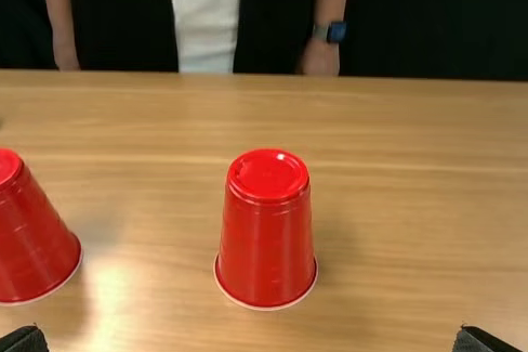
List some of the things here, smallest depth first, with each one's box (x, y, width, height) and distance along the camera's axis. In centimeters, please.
1. red plastic cup: [214, 149, 103, 161]; 33.0 cm
2. smartwatch: [313, 21, 34, 23]; 71.0 cm

